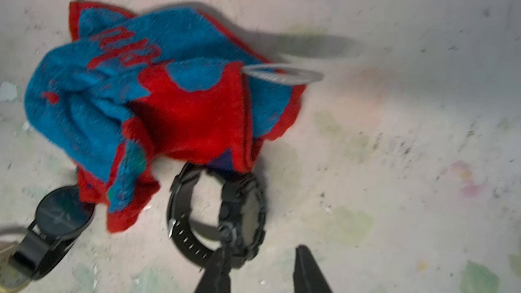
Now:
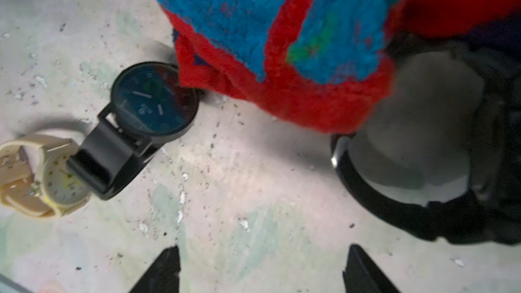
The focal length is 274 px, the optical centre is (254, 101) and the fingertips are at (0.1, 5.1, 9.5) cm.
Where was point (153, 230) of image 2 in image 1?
out of view
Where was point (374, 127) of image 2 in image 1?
[202, 207]
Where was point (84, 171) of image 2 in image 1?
[19, 264]
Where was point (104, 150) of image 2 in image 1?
[31, 249]
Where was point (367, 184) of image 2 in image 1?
[198, 242]
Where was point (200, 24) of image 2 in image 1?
[86, 167]
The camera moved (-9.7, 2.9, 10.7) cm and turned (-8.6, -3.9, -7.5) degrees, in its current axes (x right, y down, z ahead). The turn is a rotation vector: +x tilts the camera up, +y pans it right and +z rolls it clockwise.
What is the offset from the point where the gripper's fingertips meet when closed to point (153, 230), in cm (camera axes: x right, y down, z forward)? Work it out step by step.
Match in image 1: out of view, so can't triangulate
Depth ~ 17.5 cm
Right of the camera ~ -6.5 cm
Down from the camera ~ 7.7 cm
Offset = (right, down, depth) - fingertips = (-6.5, 7.7, 17.5) - (0.1, 5.1, 9.5) = (-6.6, 2.6, 8.0) cm
If I closed now, would that point be between the fingertips? no
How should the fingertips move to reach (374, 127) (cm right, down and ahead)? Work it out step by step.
Match in image 1: (202, 207)
Lens distortion: small
Corrected for the turn = (202, 207) rotated by (8.6, 3.9, 7.5) degrees = (213, 155)
Disparity in x = 213 - 374 = -161 px
Pixels from centre = 213 - 254 = -41 px
Depth = (focal length * move right - pixels from centre * move ahead) / disparity = (274 * (-9.7) - (-41) * 10.7) / (-161) = (-2657.8 - (-438.7)) / (-161) = -2219.1 / (-161) = 13.8 cm
Right of the camera = (x - centre x) * depth / focal length = (374 - 254) * 13.8 / 274 = 6.0 cm
Down from the camera = (y - centre y) * depth / focal length = (127 - 101) * 13.8 / 274 = 1.3 cm
Offset = (right, down, depth) - fingertips = (6.0, 1.3, 13.8) - (0.1, 5.1, 9.5) = (5.9, -3.8, 4.3) cm
If I closed now, would that point be between the fingertips? no
